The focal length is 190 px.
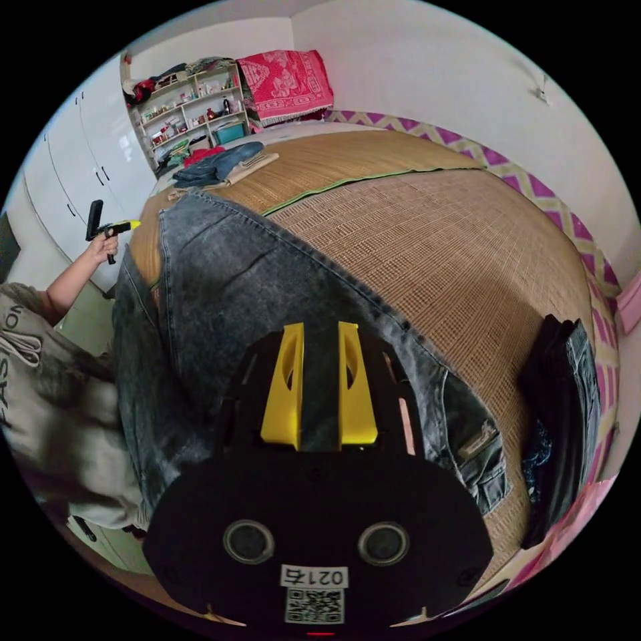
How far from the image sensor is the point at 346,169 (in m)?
0.674

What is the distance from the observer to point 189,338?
0.338m

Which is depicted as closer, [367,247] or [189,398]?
[189,398]

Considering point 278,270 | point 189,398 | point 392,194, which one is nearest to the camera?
point 189,398

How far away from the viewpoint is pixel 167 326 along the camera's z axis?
0.355m

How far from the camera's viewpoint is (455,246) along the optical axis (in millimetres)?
426

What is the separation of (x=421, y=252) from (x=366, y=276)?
17.9 cm

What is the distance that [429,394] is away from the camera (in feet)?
0.847

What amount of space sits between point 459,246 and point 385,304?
13.69 inches

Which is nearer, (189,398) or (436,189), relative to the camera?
(189,398)

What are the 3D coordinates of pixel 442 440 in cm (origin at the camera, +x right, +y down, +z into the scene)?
(18.7, 17.5, 21.8)

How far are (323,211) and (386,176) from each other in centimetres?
43.9

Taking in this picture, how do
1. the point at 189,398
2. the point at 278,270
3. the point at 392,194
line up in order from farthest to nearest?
the point at 392,194 > the point at 278,270 > the point at 189,398

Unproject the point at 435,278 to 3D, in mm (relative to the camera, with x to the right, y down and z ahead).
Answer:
(262, -104, 371)

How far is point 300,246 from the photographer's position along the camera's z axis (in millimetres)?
413

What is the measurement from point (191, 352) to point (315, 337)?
24.9 centimetres

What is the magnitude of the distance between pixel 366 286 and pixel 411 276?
0.383ft

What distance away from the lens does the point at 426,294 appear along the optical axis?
0.355 metres

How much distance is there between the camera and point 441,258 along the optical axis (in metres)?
0.404

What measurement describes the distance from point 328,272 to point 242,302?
187 mm

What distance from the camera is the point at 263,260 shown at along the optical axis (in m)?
0.403

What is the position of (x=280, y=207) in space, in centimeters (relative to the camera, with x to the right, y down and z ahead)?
(-12.1, -37.2, 52.6)

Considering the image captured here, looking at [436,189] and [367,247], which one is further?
[436,189]
